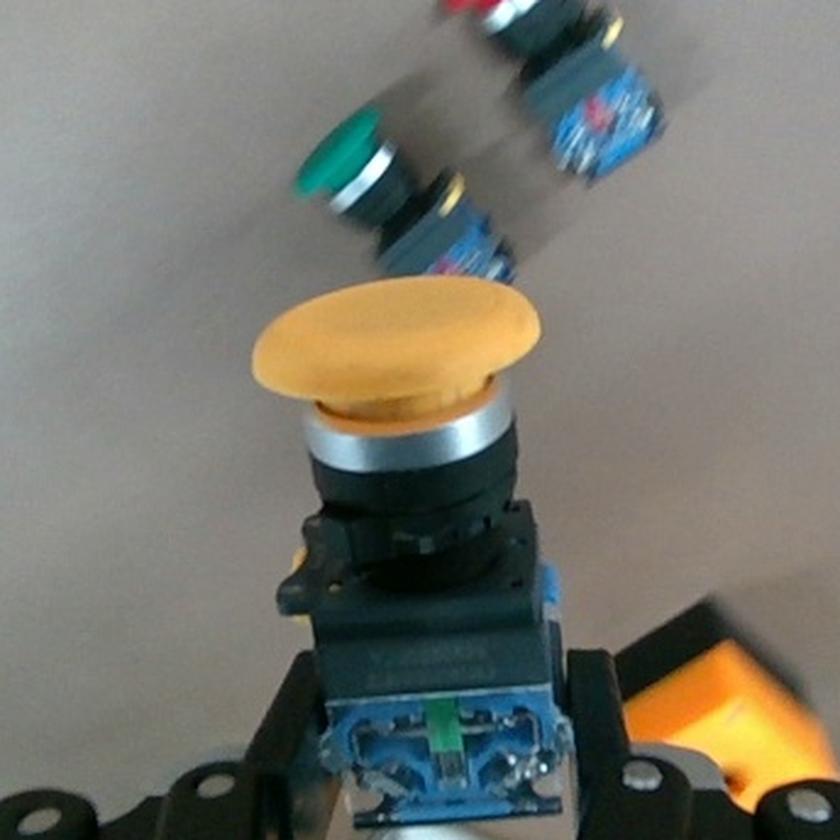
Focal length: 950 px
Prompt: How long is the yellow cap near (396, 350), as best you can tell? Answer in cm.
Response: 3.8

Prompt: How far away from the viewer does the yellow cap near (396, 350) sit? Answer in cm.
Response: 12.6

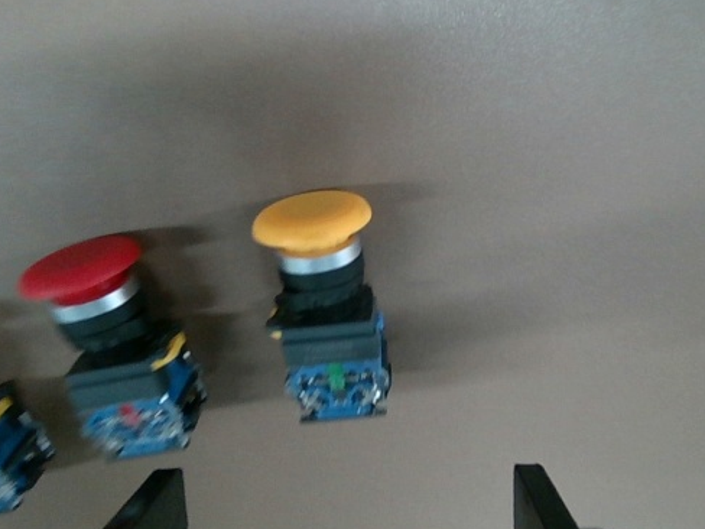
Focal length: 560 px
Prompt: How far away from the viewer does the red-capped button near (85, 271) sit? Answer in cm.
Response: 18.6

